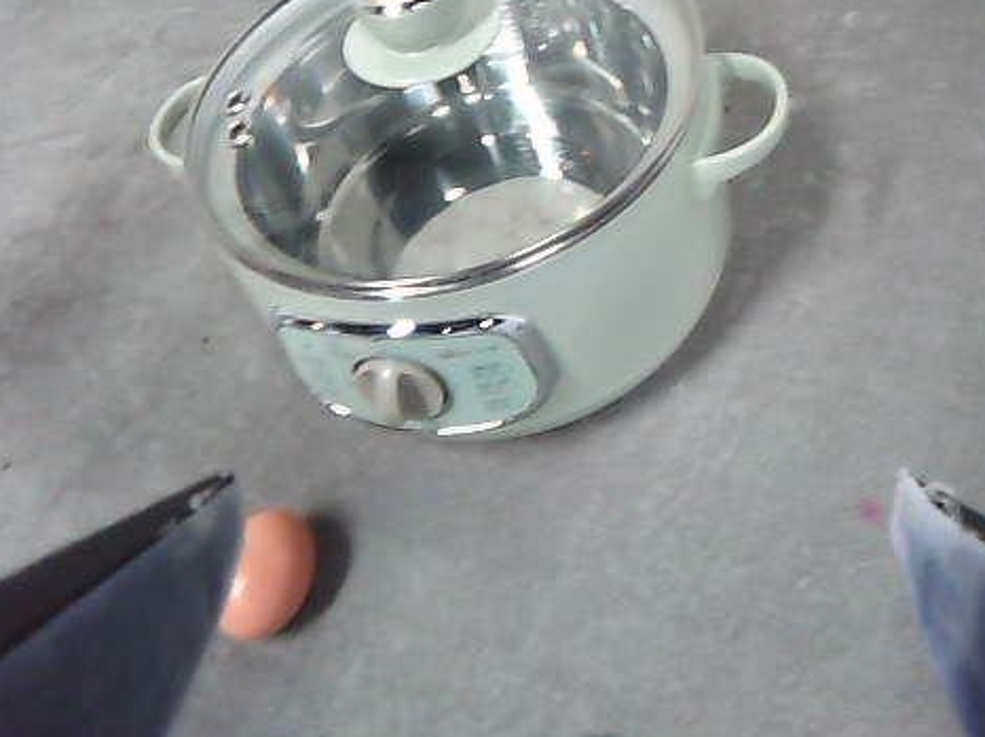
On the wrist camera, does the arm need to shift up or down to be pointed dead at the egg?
down
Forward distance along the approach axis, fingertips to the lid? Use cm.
42.5 centimeters
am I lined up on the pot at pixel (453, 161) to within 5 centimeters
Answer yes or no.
no
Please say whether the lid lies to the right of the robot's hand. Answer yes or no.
no
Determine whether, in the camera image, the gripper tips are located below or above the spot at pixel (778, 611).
above
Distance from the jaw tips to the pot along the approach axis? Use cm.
43.2 centimeters
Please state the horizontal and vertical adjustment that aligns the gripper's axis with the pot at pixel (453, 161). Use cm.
left 7.8 centimeters, down 4.4 centimeters
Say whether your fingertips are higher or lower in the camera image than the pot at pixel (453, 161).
lower
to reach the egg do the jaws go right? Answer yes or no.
no
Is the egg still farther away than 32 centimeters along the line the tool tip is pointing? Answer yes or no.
no
